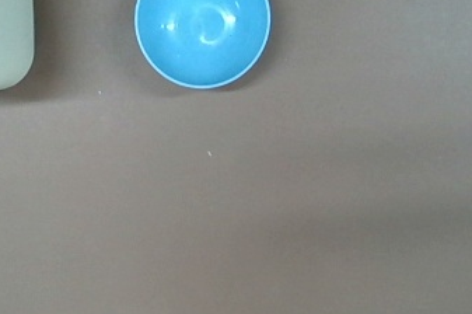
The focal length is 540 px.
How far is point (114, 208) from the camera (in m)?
0.62
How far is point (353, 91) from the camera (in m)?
0.59
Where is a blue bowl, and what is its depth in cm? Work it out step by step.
Position in the image: (202, 9)
Opposite edges: (135, 18), (269, 18)
Size in pixels = 269 - 135 = 134 px
True size ≈ 13.6 cm
Distance = focal length * true size / size in pixels = 540 * 13.6 / 134 = 54.8 cm
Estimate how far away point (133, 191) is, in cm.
61.5
